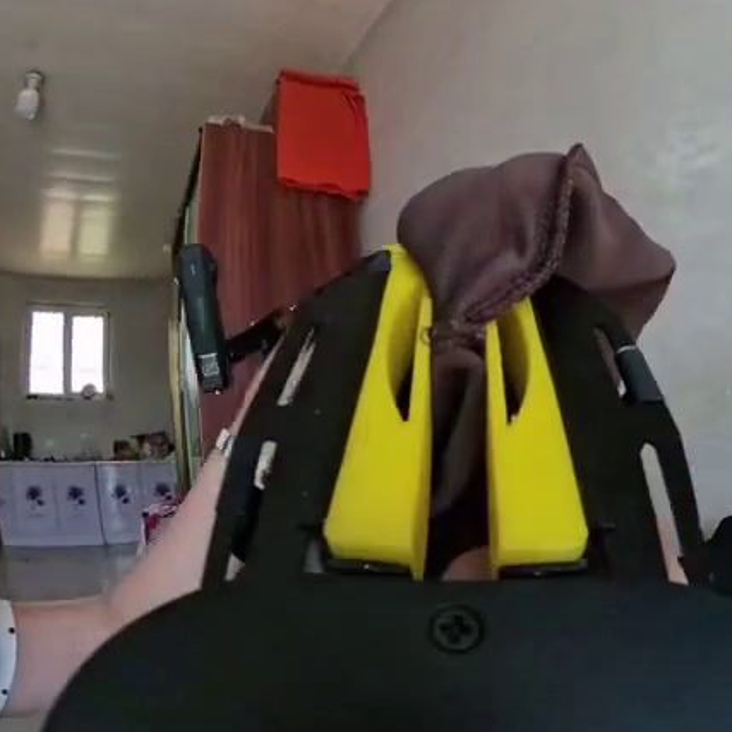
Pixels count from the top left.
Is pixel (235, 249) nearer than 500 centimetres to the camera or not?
yes
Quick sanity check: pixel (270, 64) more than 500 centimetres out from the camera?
no
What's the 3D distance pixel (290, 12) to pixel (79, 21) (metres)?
I get 1.274 metres.
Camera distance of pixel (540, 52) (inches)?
Approximately 54.8 inches.
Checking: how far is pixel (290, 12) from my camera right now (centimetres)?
I'd say 229.8 centimetres.
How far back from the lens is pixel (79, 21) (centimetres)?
Pixel (79, 21) sits about 210.1 centimetres away.
